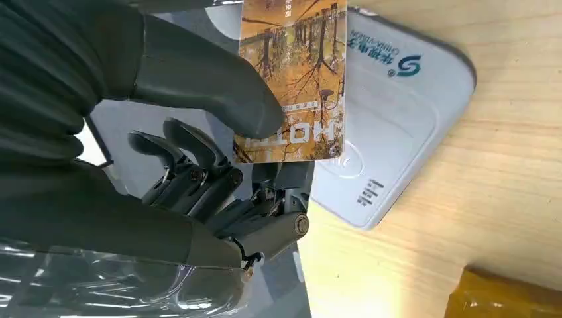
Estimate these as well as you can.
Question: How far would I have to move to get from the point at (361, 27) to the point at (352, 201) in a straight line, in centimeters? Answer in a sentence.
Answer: Measured in 3D, the distance from the point at (361, 27) to the point at (352, 201) is 10 centimeters.

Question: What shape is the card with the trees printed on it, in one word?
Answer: Rectangular

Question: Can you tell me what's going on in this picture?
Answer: A black robotic hand is holding a card with an orange, autumn-like picture of trees on it. Beneath the card is a pale electronic device with rounded corners and a blue-green logo, resting on a light wooden surface. Something shiny and brown is partly visible in the bottom right corner.

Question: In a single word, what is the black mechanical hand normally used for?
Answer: Grasping

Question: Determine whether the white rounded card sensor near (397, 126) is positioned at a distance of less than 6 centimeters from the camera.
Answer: No

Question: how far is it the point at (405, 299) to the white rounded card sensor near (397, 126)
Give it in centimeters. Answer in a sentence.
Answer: A straight line from the point at (405, 299) to the white rounded card sensor near (397, 126) would be 18 centimeters long.

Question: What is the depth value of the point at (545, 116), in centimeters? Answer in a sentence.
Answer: Measured from the camera, the point at (545, 116) is 13 centimeters away.

